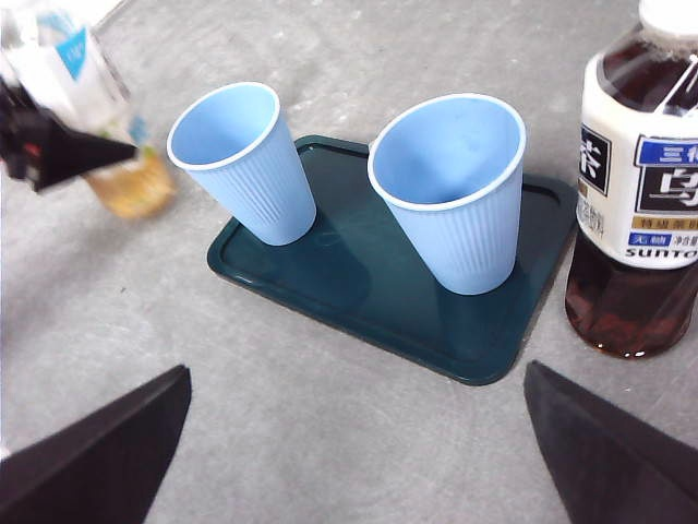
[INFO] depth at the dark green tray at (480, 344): 30.7 centimeters
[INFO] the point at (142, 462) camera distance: 10.0 centimeters
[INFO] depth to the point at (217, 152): 37.8 centimeters
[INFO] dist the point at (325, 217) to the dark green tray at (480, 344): 17.0 centimeters
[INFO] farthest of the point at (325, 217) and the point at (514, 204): the point at (325, 217)
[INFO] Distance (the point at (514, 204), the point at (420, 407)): 13.3 centimeters
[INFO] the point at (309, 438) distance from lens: 31.2 centimeters
